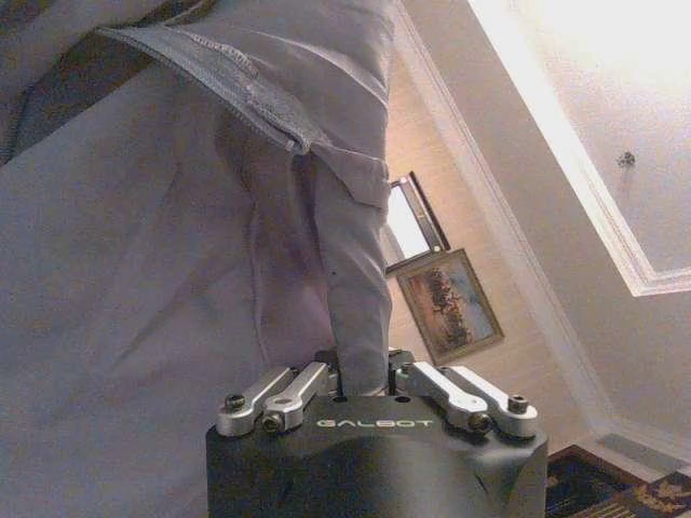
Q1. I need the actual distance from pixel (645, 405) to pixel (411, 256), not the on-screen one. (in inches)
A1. It comes to 77.1 in.

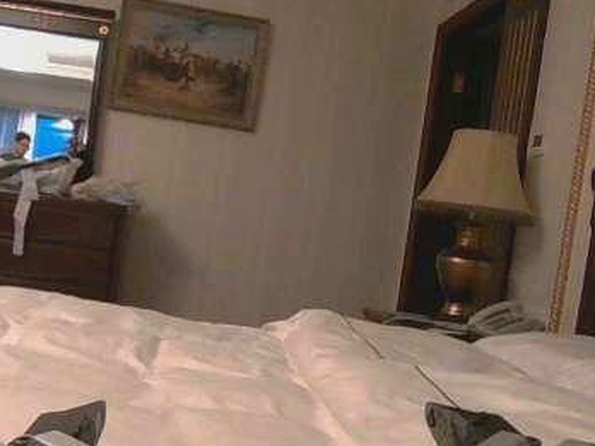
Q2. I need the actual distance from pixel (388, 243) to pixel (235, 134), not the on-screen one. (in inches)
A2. It comes to 43.1 in.

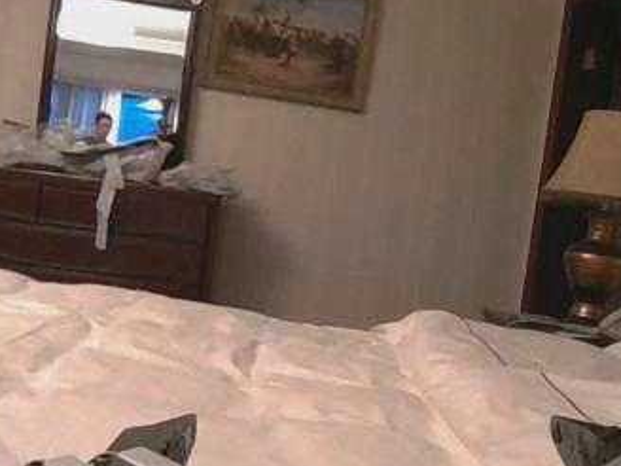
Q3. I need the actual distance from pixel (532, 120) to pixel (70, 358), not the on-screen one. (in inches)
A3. It comes to 127.5 in.

